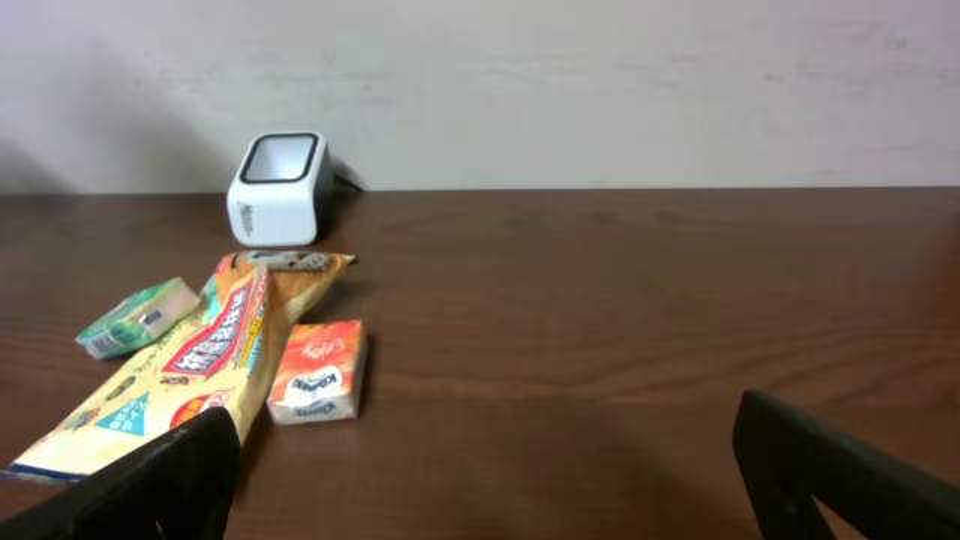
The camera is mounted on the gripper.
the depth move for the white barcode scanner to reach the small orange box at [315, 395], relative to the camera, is closer
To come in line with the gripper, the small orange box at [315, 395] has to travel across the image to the right.
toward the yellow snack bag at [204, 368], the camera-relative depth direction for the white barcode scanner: closer
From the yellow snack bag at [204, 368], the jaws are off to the right as seen in the photo.
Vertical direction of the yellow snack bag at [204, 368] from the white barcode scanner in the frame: down
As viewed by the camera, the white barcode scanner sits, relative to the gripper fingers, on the left.
